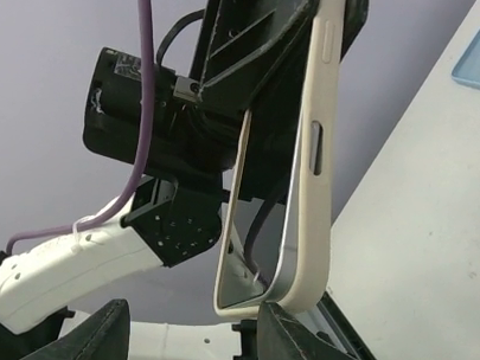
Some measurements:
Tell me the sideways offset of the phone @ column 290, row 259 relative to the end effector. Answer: Close to 1.2 inches right.
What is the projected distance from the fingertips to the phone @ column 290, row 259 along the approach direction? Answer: 0.5 inches along the approach axis.
